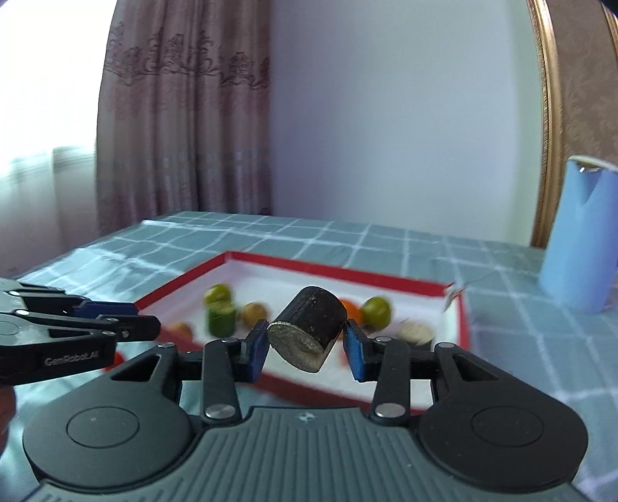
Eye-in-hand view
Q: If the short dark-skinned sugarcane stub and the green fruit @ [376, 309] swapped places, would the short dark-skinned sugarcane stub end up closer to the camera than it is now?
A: no
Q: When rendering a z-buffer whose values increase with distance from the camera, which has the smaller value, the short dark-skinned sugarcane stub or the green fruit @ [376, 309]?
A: the short dark-skinned sugarcane stub
